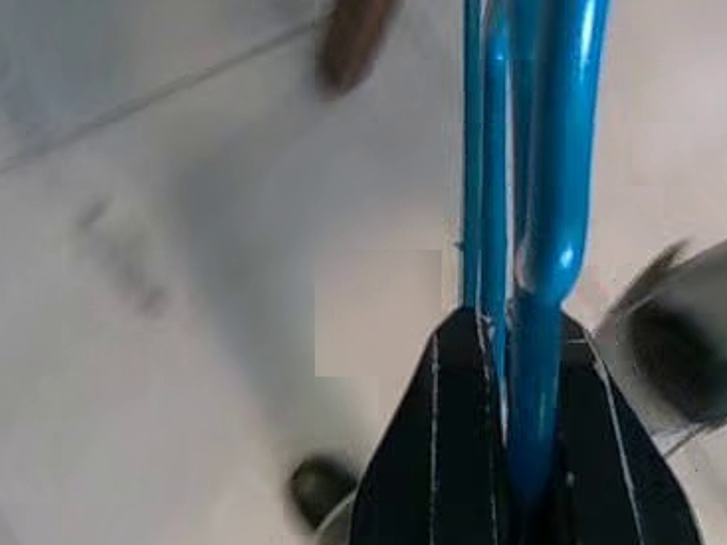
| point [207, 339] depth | 74.9 centimeters |
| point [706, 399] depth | 38.3 centimeters |
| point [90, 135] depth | 77.7 centimeters |
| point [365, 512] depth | 7.2 centimeters |
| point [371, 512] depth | 7.2 centimeters |
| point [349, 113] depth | 82.3 centimeters |
